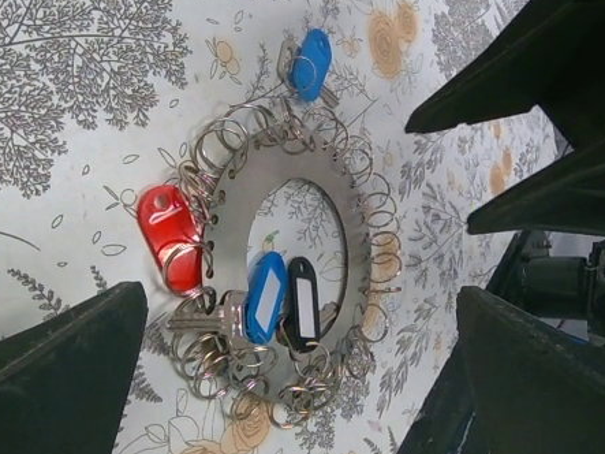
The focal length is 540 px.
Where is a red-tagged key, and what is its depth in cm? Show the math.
Pixel: (167, 222)
Edges: (152, 189), (195, 286)
Size in pixels = √((195 − 152)² + (286 − 189)²) = 106 px
Actual size ≈ 4.2 cm
Distance = focal length × actual size ÷ size in pixels = 540 × 4.2 ÷ 106 = 21.4 cm
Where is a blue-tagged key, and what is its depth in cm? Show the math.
Pixel: (266, 291)
Edges: (259, 344), (273, 252)
Size in pixels = √((273 − 259)² + (344 − 252)²) = 93 px
Actual size ≈ 4.5 cm
Distance = focal length × actual size ÷ size in pixels = 540 × 4.5 ÷ 93 = 26.1 cm
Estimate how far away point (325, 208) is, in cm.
30.2
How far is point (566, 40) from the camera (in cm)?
21.2
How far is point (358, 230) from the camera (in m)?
0.321
